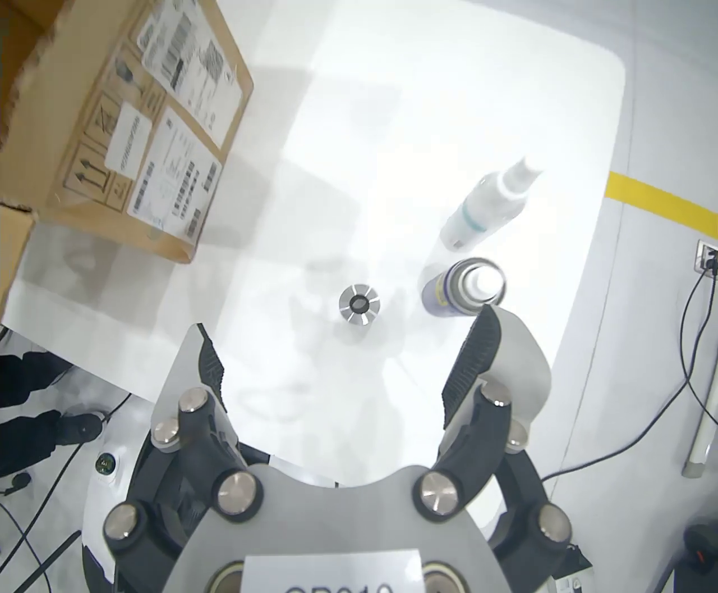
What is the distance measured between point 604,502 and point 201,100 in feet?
4.34

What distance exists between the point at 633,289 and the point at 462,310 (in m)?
1.03

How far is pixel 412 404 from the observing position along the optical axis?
0.949 feet

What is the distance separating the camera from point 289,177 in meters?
0.32

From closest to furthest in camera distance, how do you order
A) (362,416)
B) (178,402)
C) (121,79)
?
(178,402) < (121,79) < (362,416)

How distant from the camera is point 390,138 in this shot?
310mm

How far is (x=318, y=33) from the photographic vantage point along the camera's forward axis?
32.4 cm

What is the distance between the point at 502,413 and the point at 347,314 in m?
0.19

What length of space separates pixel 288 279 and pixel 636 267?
1.13 m

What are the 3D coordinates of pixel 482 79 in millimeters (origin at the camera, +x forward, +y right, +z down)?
(307, 157, -257)

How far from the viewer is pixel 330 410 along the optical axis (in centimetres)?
29.4

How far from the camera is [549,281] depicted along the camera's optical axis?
289 millimetres

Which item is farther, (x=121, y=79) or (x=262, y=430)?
(x=262, y=430)

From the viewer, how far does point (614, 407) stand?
2.558ft

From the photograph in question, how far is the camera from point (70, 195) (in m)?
0.17

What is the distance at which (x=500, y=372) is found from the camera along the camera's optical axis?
82mm

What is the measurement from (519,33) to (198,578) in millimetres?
517

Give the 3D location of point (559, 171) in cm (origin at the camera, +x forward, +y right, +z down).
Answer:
(29.5, 23.8, -14.0)

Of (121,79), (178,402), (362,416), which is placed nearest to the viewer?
(178,402)

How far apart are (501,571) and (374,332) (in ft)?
0.82

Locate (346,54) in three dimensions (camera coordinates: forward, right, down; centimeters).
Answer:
(32.0, -0.6, -29.8)

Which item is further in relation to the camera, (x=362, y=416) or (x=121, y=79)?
(x=362, y=416)

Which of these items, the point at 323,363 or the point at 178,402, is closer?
the point at 178,402
